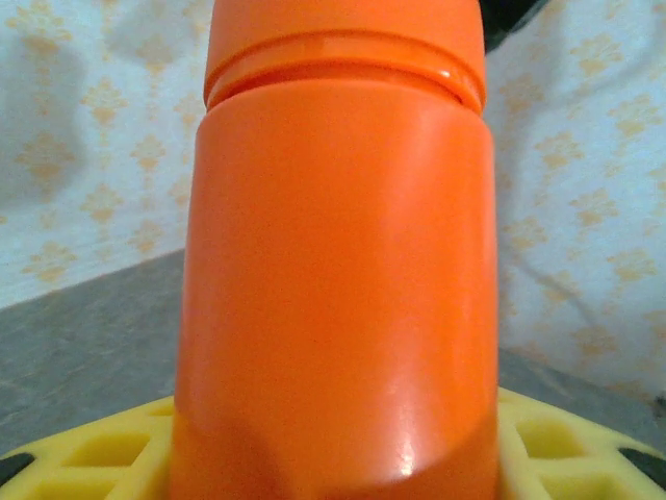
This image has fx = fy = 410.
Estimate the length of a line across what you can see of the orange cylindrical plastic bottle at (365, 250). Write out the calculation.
Physical size: about 4.5 cm
Edges: (186, 250), (495, 250)
Apparent size = 495 - 186 = 309 px
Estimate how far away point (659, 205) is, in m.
0.531
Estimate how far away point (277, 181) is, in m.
0.051
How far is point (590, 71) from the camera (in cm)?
52.4
